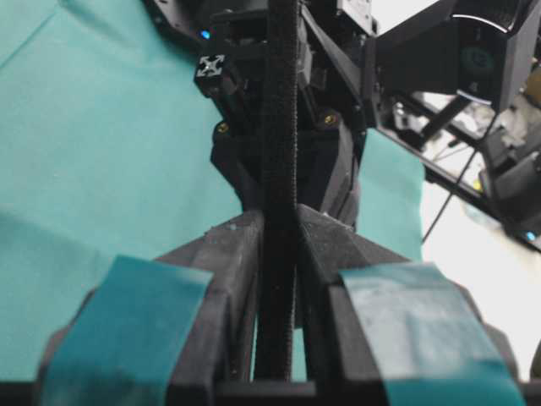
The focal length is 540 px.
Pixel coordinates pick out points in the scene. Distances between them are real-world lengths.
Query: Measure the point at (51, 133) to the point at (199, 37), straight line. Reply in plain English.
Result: approx 21.9 cm
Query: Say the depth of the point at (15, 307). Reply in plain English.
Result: Around 29.8 cm.
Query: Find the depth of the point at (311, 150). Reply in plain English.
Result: Estimated at 23.8 cm.
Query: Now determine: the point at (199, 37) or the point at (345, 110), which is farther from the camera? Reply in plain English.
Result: The point at (199, 37), it's more distant.
